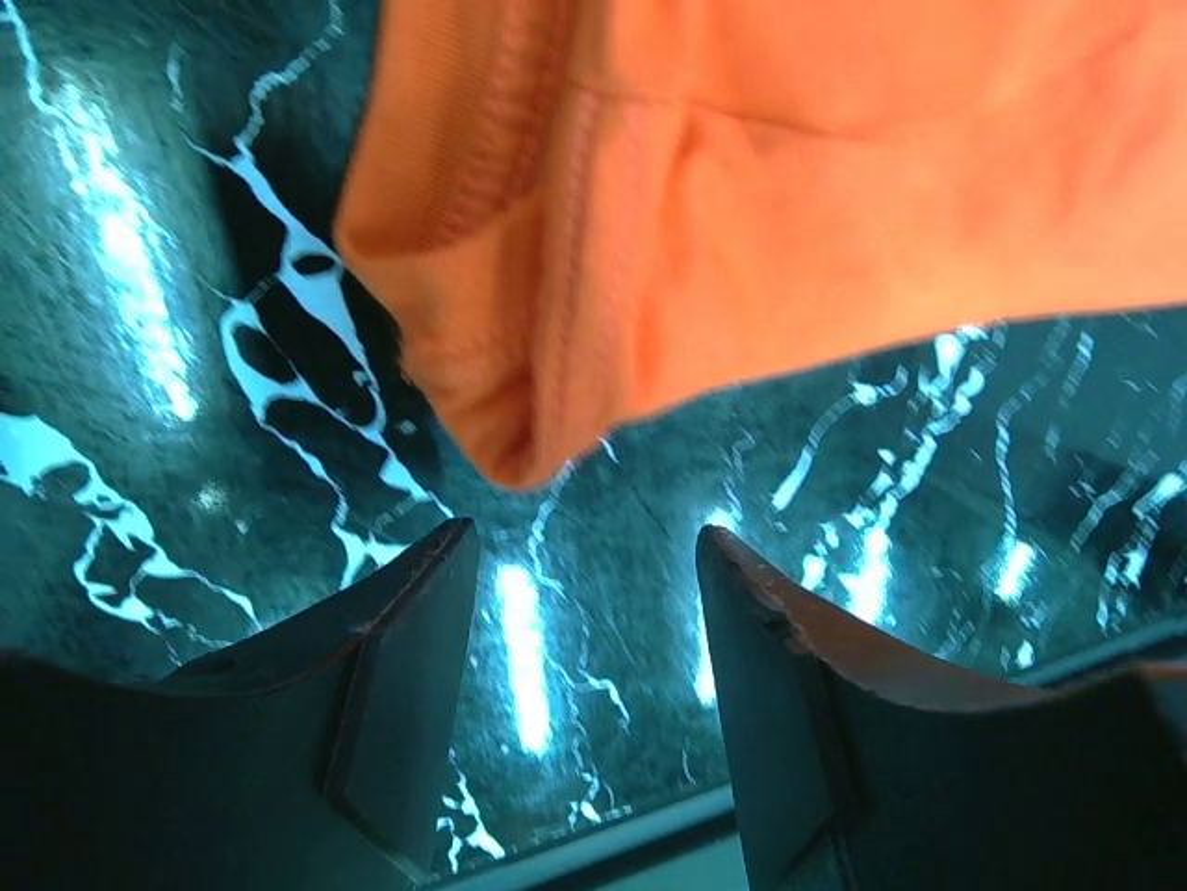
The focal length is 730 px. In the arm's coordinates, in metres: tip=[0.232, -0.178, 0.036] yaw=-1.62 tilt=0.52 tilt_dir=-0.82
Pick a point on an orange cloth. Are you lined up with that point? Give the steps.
Orange cloth: pixel (620, 208)
Going straight down, the gripper lands at: (546, 483)
Offset right in the image ≈ 0.006 m
Offset up in the image ≈ 0.067 m
Image right, in the arm's axes = (cos(yaw), sin(yaw)) = (cos(-1.62), sin(-1.62)) = (-0.049, -0.999)
Image up, in the arm's axes = (-sin(yaw), cos(yaw)) = (0.999, -0.049)
Move = offset right × image right + offset up × image up = 0.006 × (-0.049, -0.999) + 0.067 × (0.999, -0.049) = (0.067, -0.009) m
New position = tip + move = (0.232, -0.178) + (0.067, -0.009) = (0.299, -0.187) m
Distance to move = √(0.067² + (-0.009)²) = 0.068 m
Lined up (within 0.02 m)? 0.068 ≥ 0.02, so no
